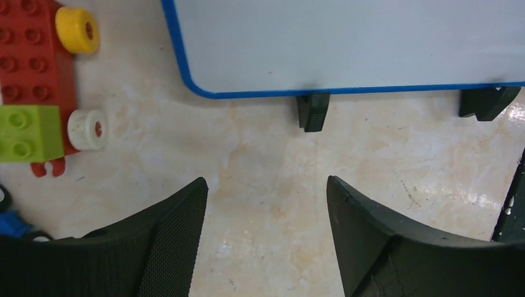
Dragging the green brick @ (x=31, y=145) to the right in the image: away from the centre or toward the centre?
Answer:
Toward the centre.
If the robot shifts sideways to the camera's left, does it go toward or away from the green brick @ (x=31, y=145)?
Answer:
Toward.
